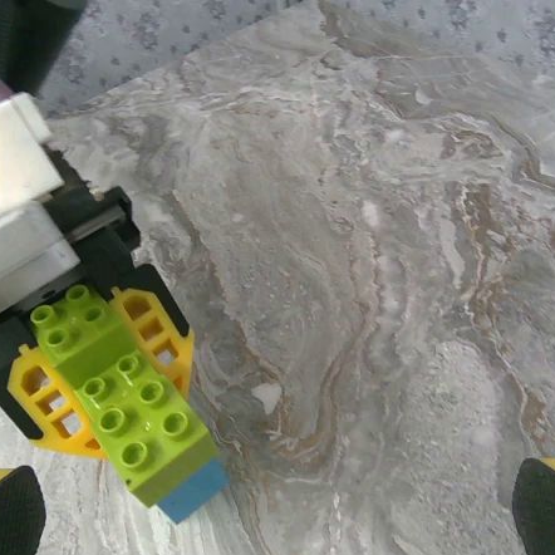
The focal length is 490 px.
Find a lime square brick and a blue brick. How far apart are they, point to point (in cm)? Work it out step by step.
Lime square brick: pixel (82, 335), depth: about 19.9 cm
Blue brick: pixel (210, 477), depth: about 23.0 cm
Offset across the image: about 8.4 cm
Depth offset = 23.0 - 19.9 = 3.1 cm
Total distance = sqrt(offset across the image^2 + depth offset^2) = sqrt(8.4^2 + 3.1^2) = 9.0 cm
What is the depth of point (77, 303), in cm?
20.5
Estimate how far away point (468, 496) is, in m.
0.251
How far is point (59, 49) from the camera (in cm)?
20.2
